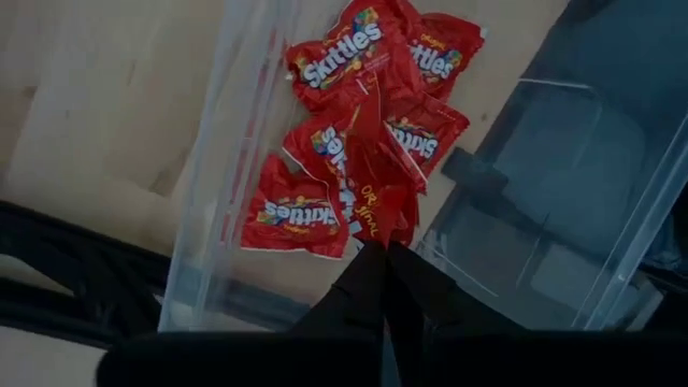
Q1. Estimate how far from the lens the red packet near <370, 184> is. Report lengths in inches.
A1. Roughly 4.6 inches.

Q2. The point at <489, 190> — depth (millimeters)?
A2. Roughly 303 millimeters.

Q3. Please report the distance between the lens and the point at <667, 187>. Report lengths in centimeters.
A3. Roughly 14.7 centimeters.

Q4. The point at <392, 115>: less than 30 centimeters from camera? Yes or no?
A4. Yes.

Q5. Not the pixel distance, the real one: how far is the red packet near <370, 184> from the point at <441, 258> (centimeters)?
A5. Roughly 21.4 centimeters.

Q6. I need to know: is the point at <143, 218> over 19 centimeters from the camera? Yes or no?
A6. Yes.

